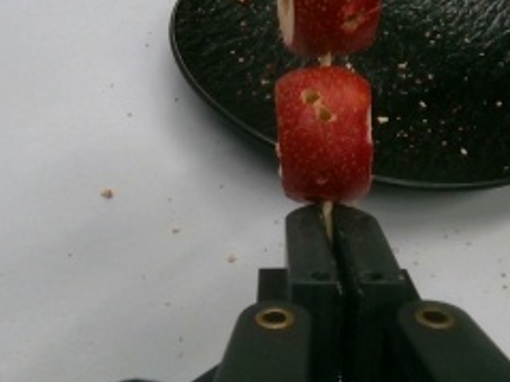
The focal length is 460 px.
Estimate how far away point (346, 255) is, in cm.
8.6
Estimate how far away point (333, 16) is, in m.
0.09
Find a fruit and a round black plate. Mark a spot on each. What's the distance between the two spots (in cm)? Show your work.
Fruit: at (325, 146), depth ≈ 8.6 cm
Round black plate: at (472, 73), depth ≈ 24.4 cm
Offset across the image ≈ 11.3 cm
Depth offset = 24.4 - 8.6 = 15.8 cm
Straight-line distance = √(offset across the image² + depth offset²) = √(11.3² + 15.8²) = 19.4 cm
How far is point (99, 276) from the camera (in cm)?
15.8
